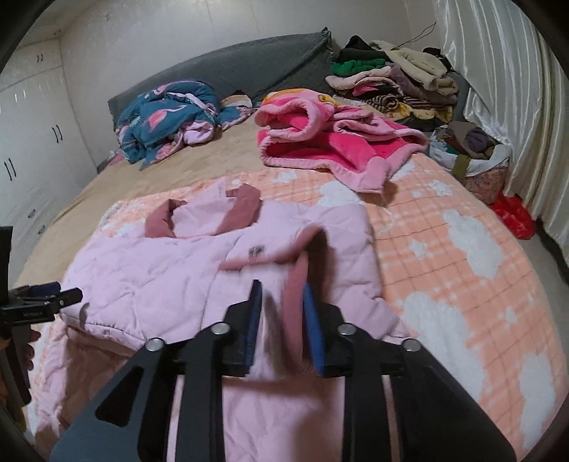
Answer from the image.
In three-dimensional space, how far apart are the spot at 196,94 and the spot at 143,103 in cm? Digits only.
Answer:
40.1
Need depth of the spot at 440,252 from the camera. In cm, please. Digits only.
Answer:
25.8
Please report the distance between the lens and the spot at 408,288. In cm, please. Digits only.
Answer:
23.2
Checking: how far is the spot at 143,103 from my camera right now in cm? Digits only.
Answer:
104.2
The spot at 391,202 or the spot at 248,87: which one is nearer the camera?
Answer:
spot at 391,202
